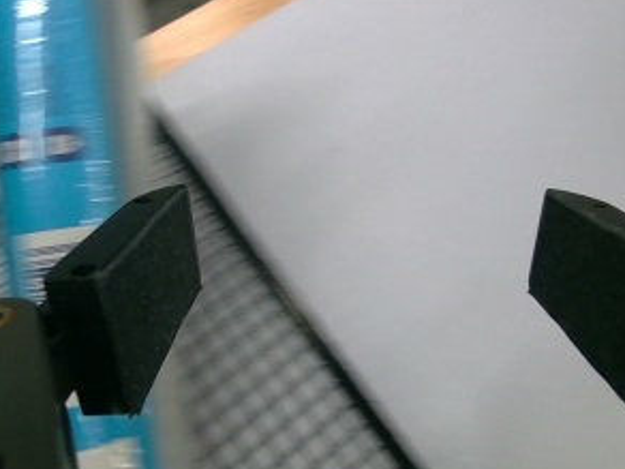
1. Which sits closer to the camera, the surface at (118, 243) or the surface at (527, 148), in this frame?
The surface at (118, 243) sits closer.
2. Which sits closer to the camera, the surface at (116, 322) or the surface at (296, 277), in this frame?
The surface at (116, 322) sits closer.
3. Which sits closer to the camera, the surface at (523, 448) or the surface at (78, 61), in this frame?
The surface at (78, 61) sits closer.
4. How much distance separates the camera from the surface at (281, 444)?
Close to 245 mm.
5. The surface at (523, 448) from the surface at (78, 61), distance?
Close to 271 mm.
